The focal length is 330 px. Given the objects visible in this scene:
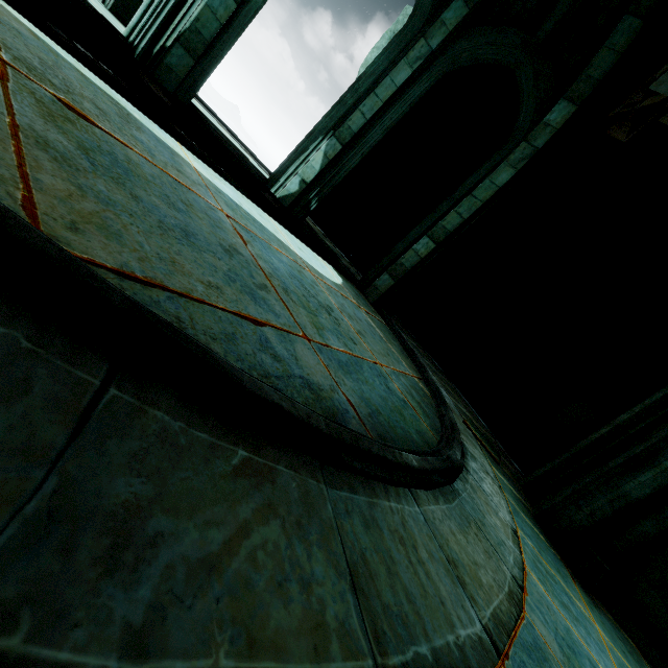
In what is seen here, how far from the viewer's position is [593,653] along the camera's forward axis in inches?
89.9

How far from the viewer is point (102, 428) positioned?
2.39 ft

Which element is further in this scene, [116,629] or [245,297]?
[245,297]

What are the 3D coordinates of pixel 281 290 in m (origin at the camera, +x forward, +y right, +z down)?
(2.82, -0.44, -0.37)

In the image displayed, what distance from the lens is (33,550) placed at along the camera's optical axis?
20.2 inches

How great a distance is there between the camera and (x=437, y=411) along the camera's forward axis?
4.58 m

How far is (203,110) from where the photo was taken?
8.69m

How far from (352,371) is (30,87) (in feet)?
8.60

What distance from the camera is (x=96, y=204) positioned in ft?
4.90

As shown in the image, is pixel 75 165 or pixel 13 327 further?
pixel 75 165

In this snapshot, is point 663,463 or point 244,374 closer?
point 244,374

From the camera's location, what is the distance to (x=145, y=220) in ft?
5.76

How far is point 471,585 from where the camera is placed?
62.2 inches

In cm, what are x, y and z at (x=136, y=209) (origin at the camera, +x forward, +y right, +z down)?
(176, -105, -66)

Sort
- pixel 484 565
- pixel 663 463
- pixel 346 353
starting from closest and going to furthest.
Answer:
pixel 484 565 → pixel 346 353 → pixel 663 463

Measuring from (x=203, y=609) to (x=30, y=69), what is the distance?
9.60 ft

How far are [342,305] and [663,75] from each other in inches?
273

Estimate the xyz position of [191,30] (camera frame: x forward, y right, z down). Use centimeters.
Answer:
(590, -252, -536)

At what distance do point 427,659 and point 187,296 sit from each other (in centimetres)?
159

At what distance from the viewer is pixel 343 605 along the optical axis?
904 millimetres

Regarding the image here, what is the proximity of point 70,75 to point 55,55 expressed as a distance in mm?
260

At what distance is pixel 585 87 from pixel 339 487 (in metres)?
8.53

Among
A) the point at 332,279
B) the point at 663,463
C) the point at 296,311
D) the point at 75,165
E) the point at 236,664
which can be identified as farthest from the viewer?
the point at 332,279
